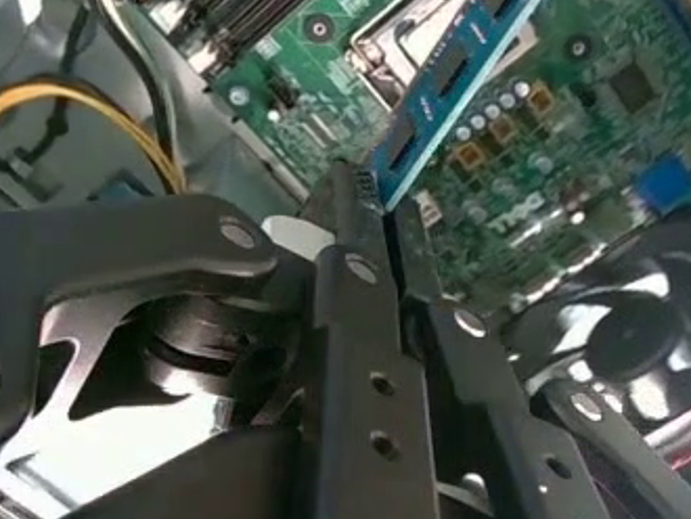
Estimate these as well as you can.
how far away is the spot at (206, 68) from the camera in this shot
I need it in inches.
12.9 inches.

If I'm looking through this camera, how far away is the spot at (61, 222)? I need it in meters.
0.099 meters.

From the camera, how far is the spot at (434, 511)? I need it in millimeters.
80 millimeters.

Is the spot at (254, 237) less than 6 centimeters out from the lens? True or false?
False.

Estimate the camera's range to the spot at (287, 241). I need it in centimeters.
13.4 centimeters.

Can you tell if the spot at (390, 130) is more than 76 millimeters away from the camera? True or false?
True.

